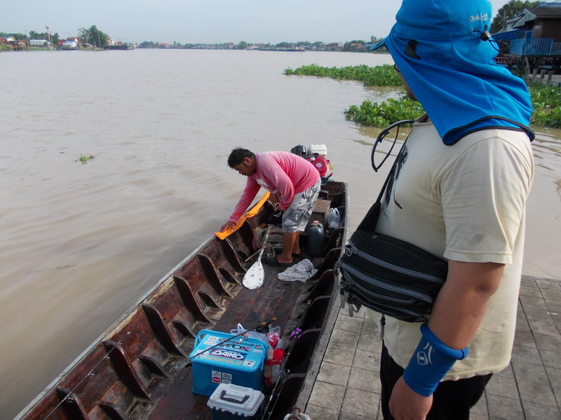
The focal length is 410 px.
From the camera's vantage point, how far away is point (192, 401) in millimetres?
3311

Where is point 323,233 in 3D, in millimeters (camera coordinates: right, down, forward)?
(629, 345, 5949)

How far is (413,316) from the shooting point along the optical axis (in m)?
1.33

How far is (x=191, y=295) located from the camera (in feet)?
13.8

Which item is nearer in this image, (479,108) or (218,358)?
(479,108)

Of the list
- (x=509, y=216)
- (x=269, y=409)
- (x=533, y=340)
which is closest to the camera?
(x=509, y=216)

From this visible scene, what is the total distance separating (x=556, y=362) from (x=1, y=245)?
7953mm

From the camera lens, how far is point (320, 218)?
625 cm

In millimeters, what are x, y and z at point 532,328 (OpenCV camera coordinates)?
(2275, 1066, 3701)

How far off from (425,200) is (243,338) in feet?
7.86

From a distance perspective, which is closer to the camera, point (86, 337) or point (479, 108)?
point (479, 108)

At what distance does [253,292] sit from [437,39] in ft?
13.5

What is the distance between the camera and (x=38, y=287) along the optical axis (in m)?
6.01

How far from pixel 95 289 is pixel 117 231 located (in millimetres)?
1985

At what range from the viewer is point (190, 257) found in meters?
4.52

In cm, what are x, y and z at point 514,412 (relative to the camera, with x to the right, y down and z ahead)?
(160, 139, 281)

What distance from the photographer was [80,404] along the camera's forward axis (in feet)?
9.04

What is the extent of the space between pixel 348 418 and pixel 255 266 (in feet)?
9.19

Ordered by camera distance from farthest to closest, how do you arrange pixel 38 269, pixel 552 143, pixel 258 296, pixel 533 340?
pixel 552 143 → pixel 38 269 → pixel 258 296 → pixel 533 340

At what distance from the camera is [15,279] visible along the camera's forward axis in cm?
615

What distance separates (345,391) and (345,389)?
2cm

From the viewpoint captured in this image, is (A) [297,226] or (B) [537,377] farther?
(A) [297,226]

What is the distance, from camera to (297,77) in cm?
4159
